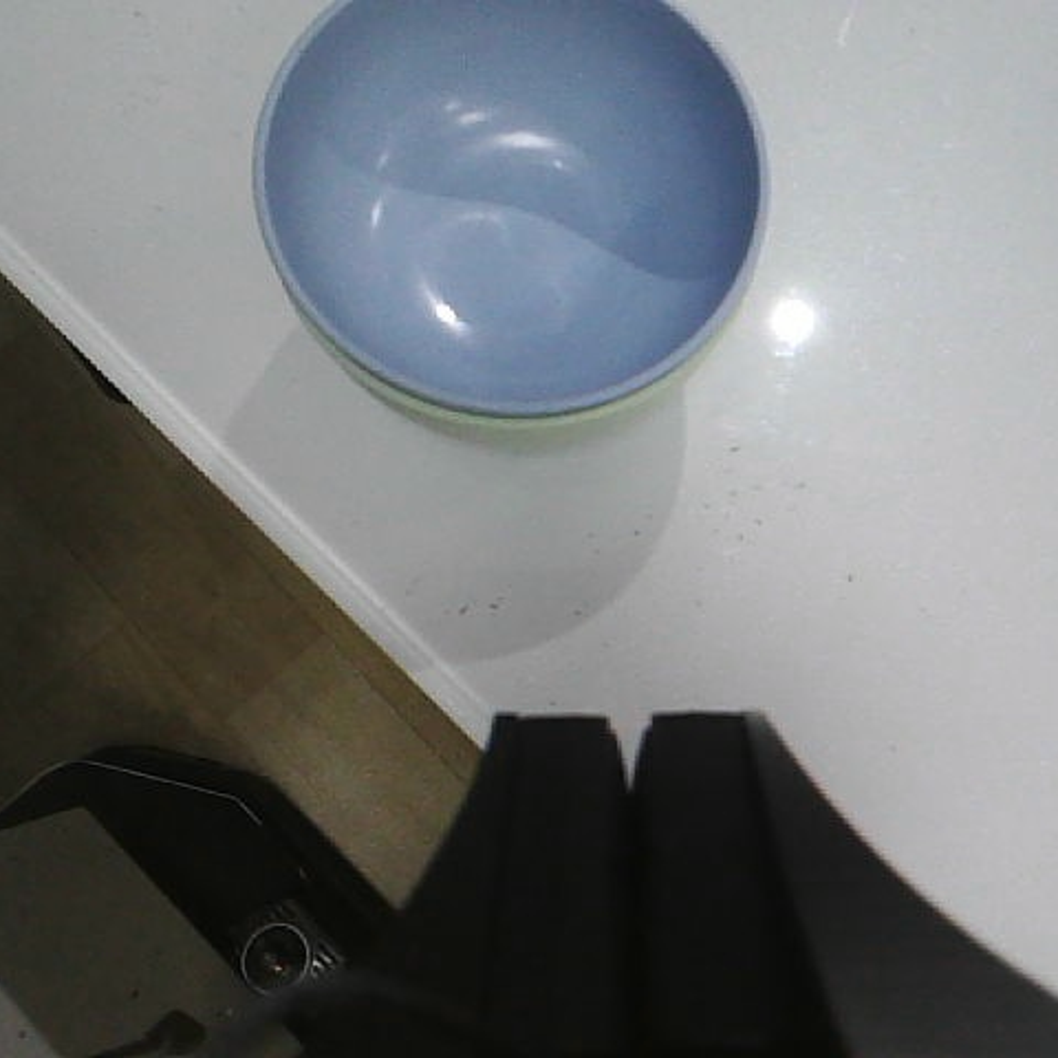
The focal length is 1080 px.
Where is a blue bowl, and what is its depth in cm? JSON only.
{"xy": [512, 188], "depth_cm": 34.9}
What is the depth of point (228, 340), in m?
0.349
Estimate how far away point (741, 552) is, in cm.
33.2
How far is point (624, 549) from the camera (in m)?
0.330
